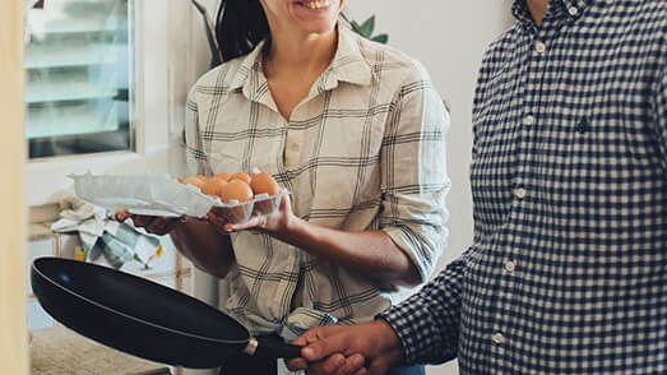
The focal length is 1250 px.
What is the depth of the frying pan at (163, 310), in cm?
147.1
